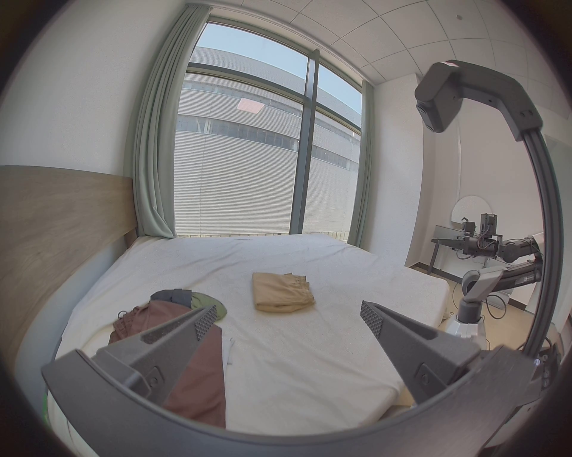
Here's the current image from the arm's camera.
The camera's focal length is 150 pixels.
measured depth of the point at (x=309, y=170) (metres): 1.68
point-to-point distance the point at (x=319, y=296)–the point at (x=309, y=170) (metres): 1.42
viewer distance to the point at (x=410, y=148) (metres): 1.52
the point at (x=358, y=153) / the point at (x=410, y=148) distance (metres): 0.81
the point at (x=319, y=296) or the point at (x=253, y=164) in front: point at (x=319, y=296)
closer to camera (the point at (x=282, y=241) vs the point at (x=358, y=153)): point at (x=282, y=241)
